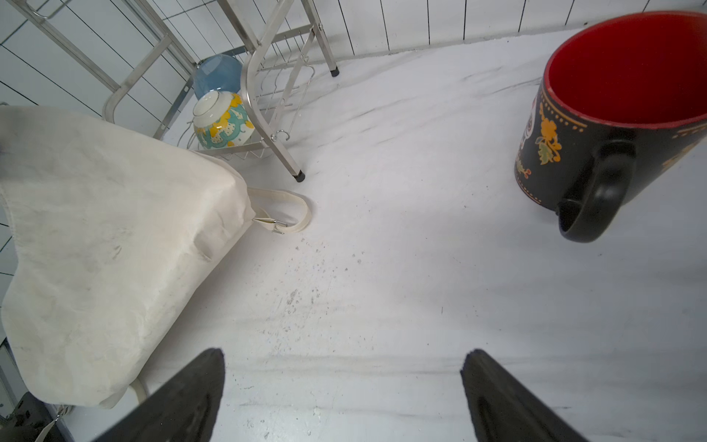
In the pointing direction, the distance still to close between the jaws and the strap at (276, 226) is 25.8 centimeters.
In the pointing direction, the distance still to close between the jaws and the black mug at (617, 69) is 16.7 centimeters.
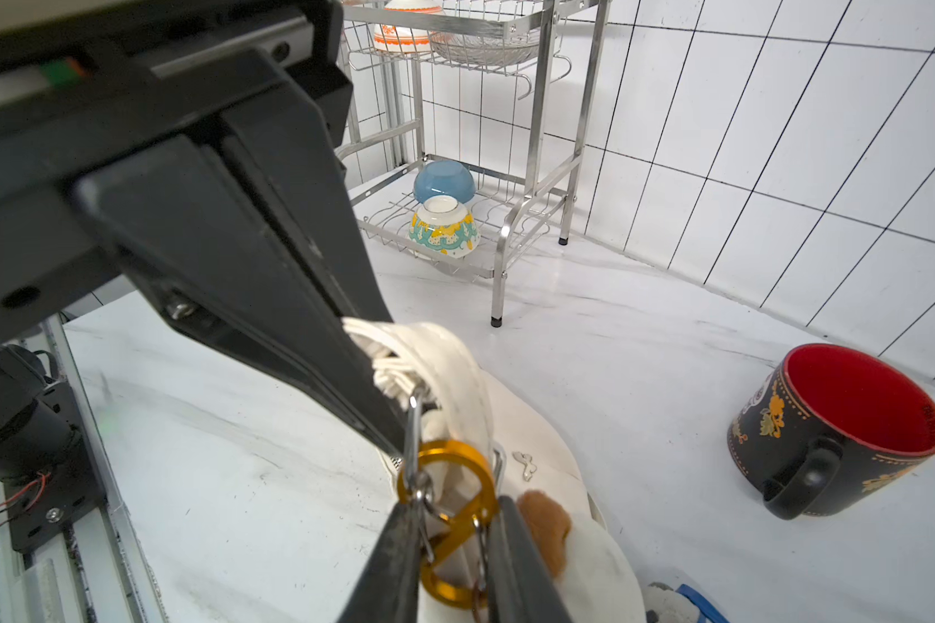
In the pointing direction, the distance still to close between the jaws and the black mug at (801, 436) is 17.0 centimeters.
